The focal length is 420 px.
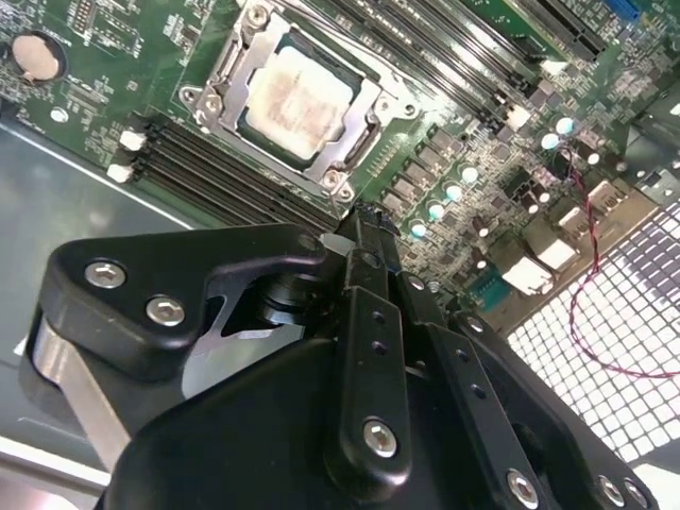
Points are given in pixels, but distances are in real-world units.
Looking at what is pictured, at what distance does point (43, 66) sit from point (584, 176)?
27.3cm

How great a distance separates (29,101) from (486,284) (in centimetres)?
26.9

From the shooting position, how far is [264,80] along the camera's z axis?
0.640ft

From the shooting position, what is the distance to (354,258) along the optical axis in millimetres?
117

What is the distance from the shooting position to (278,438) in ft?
0.206

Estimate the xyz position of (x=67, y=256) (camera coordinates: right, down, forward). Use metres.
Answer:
(-0.045, 0.001, 0.069)

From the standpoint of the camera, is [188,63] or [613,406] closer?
[613,406]

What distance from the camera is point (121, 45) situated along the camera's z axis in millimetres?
195

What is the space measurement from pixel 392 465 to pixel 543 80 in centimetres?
19.5

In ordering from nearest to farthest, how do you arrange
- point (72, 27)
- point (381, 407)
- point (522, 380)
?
point (381, 407) < point (522, 380) < point (72, 27)

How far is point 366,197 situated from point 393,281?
11.7 cm

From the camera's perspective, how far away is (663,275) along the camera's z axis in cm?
17.9

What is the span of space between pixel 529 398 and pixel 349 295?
48 mm

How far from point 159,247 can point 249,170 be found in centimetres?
15.1

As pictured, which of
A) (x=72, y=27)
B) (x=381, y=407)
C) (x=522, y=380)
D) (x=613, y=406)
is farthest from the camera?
(x=72, y=27)

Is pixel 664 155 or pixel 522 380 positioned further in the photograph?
pixel 664 155

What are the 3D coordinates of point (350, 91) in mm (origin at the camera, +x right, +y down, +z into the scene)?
(6, -75, 197)

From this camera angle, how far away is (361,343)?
0.265 feet

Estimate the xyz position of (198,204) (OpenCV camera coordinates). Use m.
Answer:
(-0.079, -0.028, 0.239)

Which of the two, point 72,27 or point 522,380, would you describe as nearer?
point 522,380

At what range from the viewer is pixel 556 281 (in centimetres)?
22.6

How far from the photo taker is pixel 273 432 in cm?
6.3

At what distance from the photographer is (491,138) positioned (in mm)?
214
